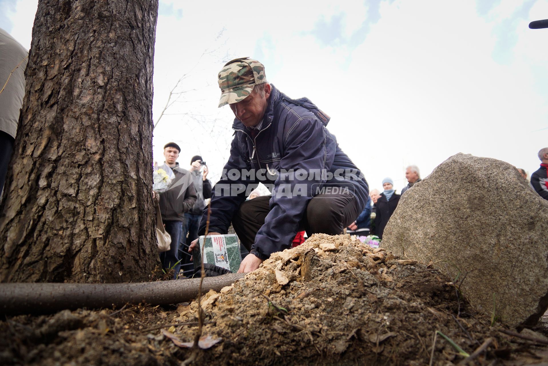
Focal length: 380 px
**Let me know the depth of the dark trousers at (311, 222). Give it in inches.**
That's 65.4 inches.

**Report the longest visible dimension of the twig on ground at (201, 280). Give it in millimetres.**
Probably 356 millimetres.

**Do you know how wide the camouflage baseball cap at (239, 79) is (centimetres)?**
Around 17.5 centimetres across.

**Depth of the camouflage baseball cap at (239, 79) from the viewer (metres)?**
The camera is 1.749 metres from the camouflage baseball cap at (239, 79).

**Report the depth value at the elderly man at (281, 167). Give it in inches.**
Around 67.0 inches.

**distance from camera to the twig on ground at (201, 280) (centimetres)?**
I'd say 89.8 centimetres.

